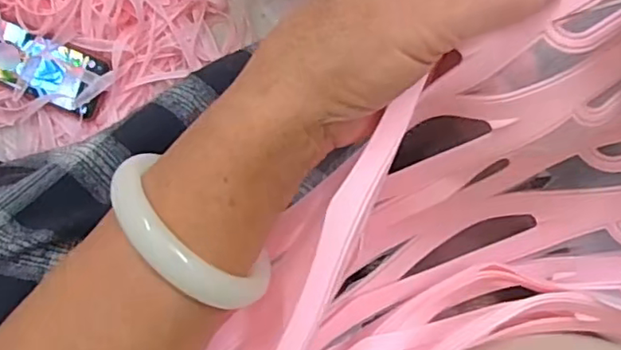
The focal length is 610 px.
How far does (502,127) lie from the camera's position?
240 millimetres

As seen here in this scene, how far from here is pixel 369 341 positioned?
0.302 m

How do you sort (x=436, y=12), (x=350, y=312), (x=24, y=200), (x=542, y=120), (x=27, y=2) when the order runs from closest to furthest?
(x=436, y=12) → (x=542, y=120) → (x=24, y=200) → (x=350, y=312) → (x=27, y=2)

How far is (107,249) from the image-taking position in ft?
0.704

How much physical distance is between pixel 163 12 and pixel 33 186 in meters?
0.411

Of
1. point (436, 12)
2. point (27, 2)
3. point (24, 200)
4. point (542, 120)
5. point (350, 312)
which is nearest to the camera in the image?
point (436, 12)

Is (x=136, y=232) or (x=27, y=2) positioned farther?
(x=27, y=2)

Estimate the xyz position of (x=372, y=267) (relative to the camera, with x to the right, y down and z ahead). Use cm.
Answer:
(3.1, 4.6, 31.3)

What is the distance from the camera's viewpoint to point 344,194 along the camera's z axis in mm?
236

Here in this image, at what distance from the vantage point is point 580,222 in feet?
0.947

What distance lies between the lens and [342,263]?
0.790ft

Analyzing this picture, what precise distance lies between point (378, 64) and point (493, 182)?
0.124 m

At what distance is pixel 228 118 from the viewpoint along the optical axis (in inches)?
8.39

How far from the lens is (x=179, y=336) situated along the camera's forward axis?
0.736 feet

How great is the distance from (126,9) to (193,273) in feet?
1.658

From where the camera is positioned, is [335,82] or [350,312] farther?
[350,312]

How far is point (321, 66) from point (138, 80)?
1.661 feet

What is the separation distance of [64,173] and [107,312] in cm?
10.3

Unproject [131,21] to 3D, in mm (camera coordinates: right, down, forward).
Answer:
(-199, -171, 654)

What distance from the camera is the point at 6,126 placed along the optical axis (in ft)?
2.265

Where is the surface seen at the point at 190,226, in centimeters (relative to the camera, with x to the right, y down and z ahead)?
(-4.2, 1.8, 21.2)

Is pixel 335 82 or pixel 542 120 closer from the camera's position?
pixel 335 82
